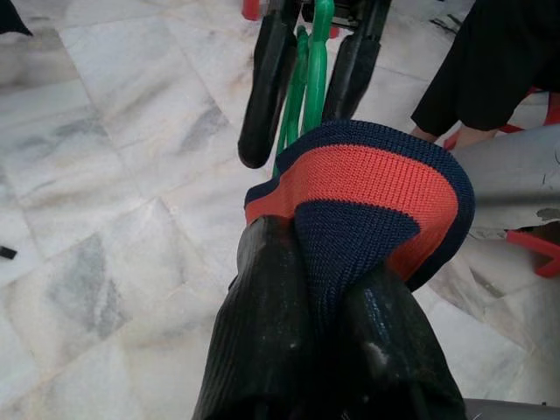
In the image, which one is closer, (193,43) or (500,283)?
(500,283)

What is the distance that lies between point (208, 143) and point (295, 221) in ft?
3.187

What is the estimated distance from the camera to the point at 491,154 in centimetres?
32.0

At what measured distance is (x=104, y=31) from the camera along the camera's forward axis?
1.149 meters

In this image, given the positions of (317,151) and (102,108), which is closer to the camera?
(317,151)

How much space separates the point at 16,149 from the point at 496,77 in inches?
46.15

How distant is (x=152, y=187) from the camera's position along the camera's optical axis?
0.943 m

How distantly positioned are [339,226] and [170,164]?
0.972 metres

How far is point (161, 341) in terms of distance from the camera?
798 millimetres

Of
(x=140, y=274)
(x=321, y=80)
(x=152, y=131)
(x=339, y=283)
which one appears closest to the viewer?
(x=339, y=283)

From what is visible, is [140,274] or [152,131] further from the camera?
[152,131]

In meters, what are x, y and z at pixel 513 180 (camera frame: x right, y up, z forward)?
(0.192, 0.024, 0.296)

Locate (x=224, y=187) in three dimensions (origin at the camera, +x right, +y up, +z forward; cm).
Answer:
(-16.3, 5.8, 95.4)

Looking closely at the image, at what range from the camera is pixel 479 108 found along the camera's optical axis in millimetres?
670

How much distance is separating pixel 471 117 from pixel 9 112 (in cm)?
121.1

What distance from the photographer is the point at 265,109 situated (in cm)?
15.4

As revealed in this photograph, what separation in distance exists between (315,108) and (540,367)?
102.2 cm

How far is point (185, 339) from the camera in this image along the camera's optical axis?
802mm

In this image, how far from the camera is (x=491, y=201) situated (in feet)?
1.049

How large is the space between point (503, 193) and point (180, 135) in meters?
0.880

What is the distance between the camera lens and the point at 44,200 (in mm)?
914

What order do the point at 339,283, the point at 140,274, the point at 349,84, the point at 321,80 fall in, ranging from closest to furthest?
the point at 339,283
the point at 321,80
the point at 349,84
the point at 140,274

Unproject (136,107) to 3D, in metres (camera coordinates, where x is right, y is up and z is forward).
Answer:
(-0.441, 0.302, 1.040)
